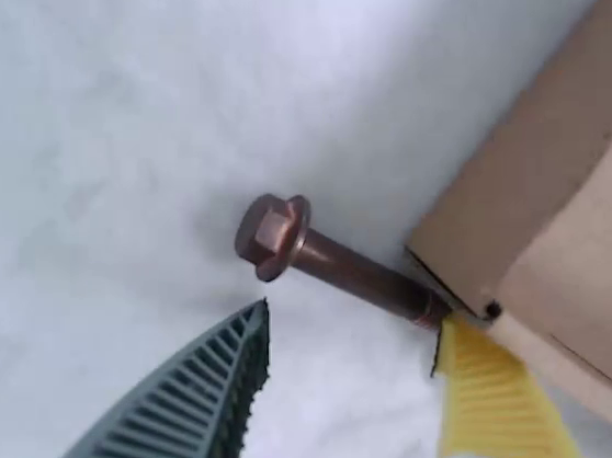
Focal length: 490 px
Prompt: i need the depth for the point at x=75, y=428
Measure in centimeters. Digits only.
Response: 12.5

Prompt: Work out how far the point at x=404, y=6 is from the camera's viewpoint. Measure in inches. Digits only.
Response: 4.4

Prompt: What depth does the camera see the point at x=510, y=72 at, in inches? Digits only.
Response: 4.7

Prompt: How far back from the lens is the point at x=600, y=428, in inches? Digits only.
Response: 5.8

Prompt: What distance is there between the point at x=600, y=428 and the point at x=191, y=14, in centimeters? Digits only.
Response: 15.9

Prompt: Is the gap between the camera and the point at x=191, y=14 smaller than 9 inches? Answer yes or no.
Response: yes

